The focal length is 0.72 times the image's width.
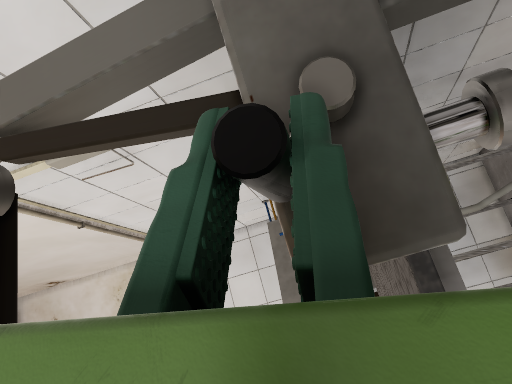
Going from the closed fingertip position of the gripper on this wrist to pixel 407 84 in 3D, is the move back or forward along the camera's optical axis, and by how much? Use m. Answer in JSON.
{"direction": "forward", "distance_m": 0.032}

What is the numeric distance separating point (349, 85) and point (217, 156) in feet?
0.279

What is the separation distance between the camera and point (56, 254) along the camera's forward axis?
1.924m

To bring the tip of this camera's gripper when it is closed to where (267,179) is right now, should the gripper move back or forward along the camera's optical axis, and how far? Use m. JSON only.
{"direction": "back", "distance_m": 0.042}

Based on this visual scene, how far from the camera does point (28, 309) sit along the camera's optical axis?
2645mm

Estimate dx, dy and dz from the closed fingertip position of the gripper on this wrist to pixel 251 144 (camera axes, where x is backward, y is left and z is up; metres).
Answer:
(0.048, 0.005, -0.020)

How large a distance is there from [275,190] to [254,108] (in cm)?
3.4

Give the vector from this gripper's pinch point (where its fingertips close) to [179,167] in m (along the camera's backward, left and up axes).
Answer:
(0.040, 0.025, -0.025)

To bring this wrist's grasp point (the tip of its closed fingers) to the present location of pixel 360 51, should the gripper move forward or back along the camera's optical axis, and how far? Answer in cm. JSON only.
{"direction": "forward", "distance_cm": 3.7}

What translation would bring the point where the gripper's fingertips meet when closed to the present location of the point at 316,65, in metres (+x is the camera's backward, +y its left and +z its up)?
(-0.017, -0.022, 0.022)

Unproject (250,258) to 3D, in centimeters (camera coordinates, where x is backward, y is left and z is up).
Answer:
(-237.0, 3.5, -42.0)

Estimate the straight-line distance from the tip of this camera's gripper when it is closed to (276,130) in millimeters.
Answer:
52

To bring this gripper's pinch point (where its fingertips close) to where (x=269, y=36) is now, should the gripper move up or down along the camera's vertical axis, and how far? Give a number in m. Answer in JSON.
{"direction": "up", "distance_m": 0.047}

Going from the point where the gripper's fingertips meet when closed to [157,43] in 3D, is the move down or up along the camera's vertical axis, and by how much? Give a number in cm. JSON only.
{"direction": "up", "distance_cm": 6.4}

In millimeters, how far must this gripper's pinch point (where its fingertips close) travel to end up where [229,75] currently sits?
795

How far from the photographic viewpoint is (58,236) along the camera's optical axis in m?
1.671

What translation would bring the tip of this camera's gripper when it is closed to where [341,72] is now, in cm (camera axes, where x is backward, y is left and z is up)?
(-1.4, -3.2, 1.8)

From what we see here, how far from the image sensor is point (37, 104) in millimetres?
255

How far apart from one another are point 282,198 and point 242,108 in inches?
2.21

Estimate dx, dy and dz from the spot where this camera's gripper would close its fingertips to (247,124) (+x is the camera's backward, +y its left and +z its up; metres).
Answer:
(0.048, 0.006, -0.015)
